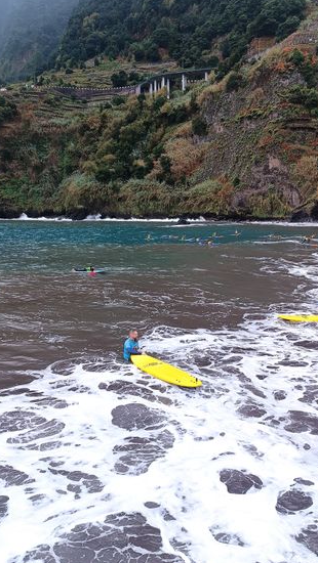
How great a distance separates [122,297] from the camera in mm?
21075

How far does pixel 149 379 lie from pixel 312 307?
9.19 m

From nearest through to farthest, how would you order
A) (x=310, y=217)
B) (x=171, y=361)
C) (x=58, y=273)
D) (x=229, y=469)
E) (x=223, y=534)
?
(x=223, y=534) < (x=229, y=469) < (x=171, y=361) < (x=58, y=273) < (x=310, y=217)

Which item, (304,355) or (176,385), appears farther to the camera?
(304,355)

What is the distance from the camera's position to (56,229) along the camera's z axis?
54.9 meters

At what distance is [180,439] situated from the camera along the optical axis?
30.0ft

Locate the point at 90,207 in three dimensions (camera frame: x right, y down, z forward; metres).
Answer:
(-10.24, -11.18, 71.52)

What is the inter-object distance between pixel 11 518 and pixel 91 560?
4.85ft

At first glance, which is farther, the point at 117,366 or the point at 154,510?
the point at 117,366

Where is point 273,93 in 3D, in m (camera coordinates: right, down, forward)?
(15.22, -25.06, 62.96)

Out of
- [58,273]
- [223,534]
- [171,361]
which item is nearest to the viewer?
[223,534]

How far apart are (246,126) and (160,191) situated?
47.7ft

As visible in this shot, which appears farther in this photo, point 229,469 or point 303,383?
point 303,383

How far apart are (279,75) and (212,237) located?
109ft

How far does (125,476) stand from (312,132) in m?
58.6

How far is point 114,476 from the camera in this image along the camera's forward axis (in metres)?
7.98

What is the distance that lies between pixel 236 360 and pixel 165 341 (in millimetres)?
2727

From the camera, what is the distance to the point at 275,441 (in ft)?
29.5

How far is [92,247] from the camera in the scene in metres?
38.6

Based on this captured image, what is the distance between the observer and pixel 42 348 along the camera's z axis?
46.7 ft

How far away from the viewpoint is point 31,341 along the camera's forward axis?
14.9 meters

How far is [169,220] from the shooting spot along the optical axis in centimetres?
6497

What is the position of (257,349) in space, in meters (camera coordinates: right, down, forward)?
(2.95, 2.03, 14.20)
